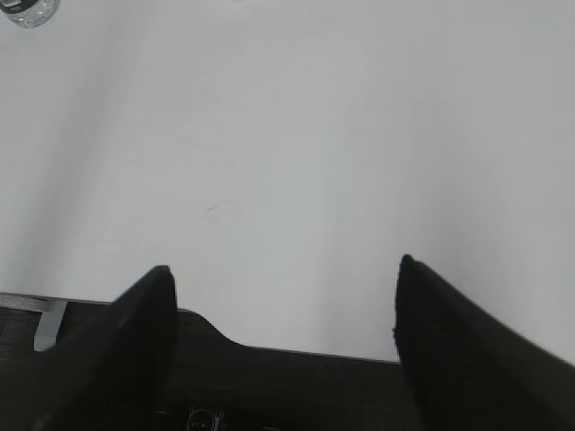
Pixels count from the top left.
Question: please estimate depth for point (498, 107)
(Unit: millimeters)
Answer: It's about 421 mm away.

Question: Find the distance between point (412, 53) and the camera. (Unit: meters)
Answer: 0.461 m or so.

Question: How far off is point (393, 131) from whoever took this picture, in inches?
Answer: About 16.9 in.

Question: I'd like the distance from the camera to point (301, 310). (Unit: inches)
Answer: Its depth is about 14.7 in.

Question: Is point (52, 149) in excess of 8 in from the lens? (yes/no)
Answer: Yes.

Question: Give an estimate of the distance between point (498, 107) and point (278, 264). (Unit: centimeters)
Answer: ~25.5 cm

